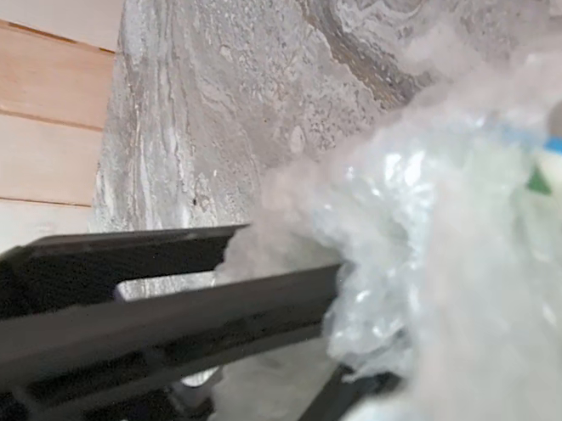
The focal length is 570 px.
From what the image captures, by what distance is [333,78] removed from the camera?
0.703ft

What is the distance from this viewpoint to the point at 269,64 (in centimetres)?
25.8

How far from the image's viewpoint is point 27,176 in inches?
22.45

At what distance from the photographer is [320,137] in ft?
0.720

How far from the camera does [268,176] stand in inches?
9.83
